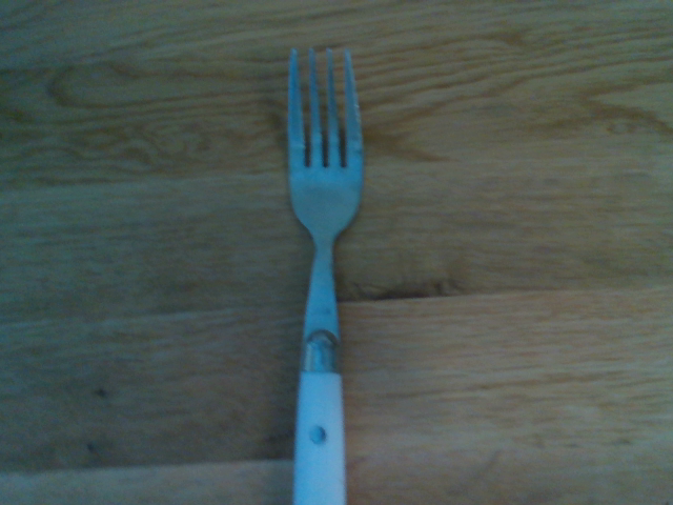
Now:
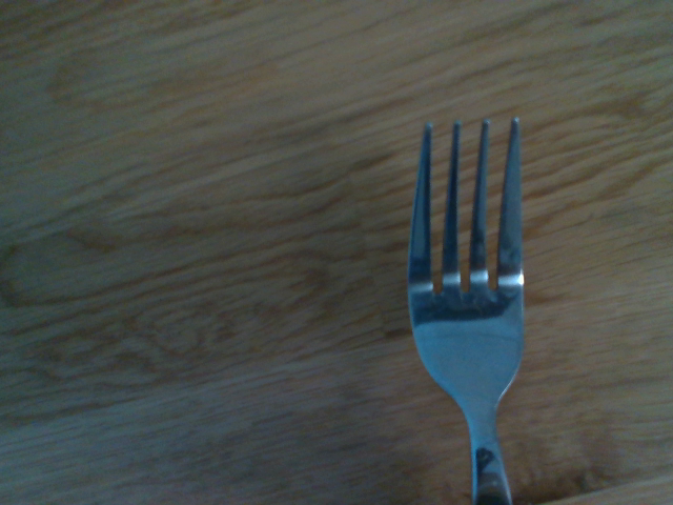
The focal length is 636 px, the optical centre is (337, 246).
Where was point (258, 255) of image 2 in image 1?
[236, 98]
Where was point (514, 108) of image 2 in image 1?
[431, 27]
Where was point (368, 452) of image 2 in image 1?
[288, 241]
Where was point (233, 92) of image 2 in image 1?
out of view
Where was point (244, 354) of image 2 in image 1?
[214, 163]
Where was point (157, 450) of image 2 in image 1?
[142, 217]
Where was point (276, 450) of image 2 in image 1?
[224, 230]
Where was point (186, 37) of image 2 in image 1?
out of view
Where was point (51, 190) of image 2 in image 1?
[100, 33]
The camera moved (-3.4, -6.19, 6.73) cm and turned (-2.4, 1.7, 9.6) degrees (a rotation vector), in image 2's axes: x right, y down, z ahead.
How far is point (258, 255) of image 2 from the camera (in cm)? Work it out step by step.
Same point in image 1: (236, 98)
Lens distortion: small
Without the rotation = (236, 98) rotated by (2.4, -1.7, -9.6) degrees = (190, 90)
Parallax in y = 90 − 255 = -165 px
Pixels from centre = 90 − 246 = -156 px
Depth = (focal length × move down − pixels from centre × move ahead) ÷ parallax = (636 × (-6.19) − (-156) × 6.73) ÷ (-165) = (-3936.84 − (-1049.88)) ÷ (-165) = -2886.96 ÷ (-165) = 17.5 cm
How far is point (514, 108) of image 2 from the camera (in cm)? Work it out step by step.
Same point in image 1: (431, 27)
Lens distortion: small
Without the rotation = (431, 27) rotated by (2.4, -1.7, -9.6) degrees = (373, -14)
Parallax in x = 373 − 514 = -141 px
Pixels from centre = 373 − 337 = 36 px
Depth = (focal length × move right − pixels from centre × move ahead) ÷ parallax = (636 × (-3.4) − 36 × 6.73) ÷ (-141) = (-2162.4 − 242.28) ÷ (-141) = -2404.68 ÷ (-141) = 17.1 cm
